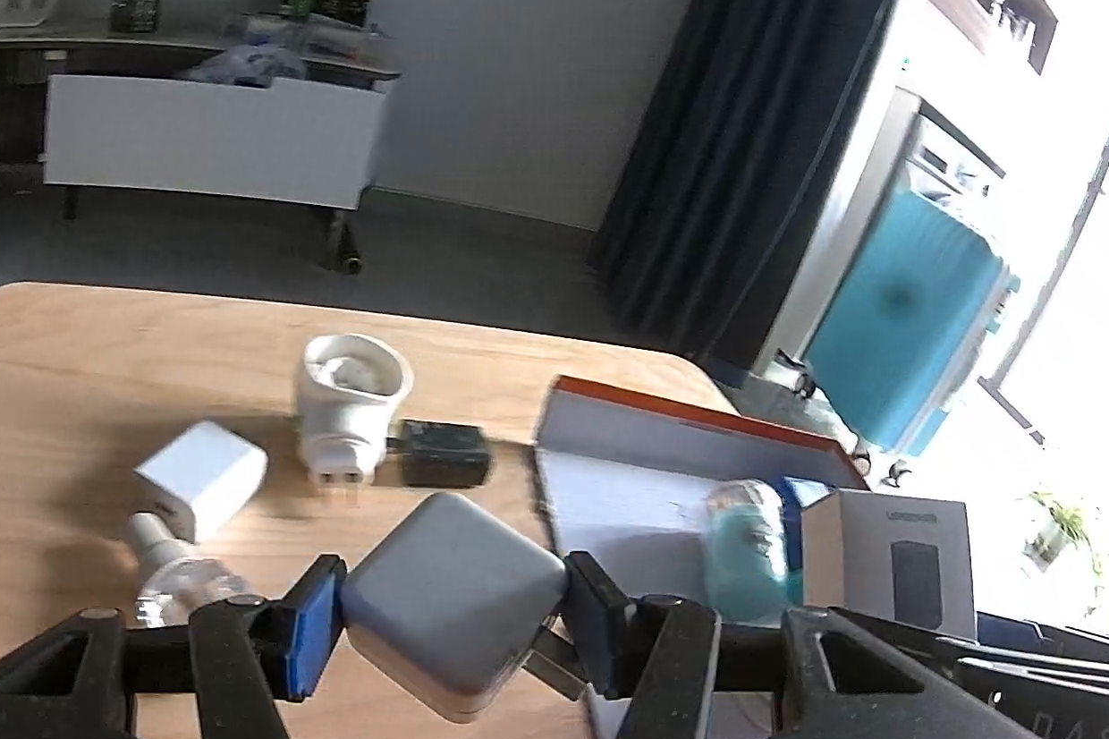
### Tell me how wide the white round travel adapter is. In cm, please. Round it. Just the number.
5

### longest dimension the white round travel adapter
In cm, please. Round it. Just the number.
7

### How much distance separates the camera from the white charger at pixel (x=205, y=481), in cm? Round it. Just the number.
28

### In three-dimensional space, how far apart are the black charger at pixel (x=446, y=453) and the white charger at pixel (x=205, y=481), in cm? Round it. Just the number.
13

### What's the z-distance of the black charger at pixel (x=446, y=453) from the camera, in cm? Round it. Just the number.
35

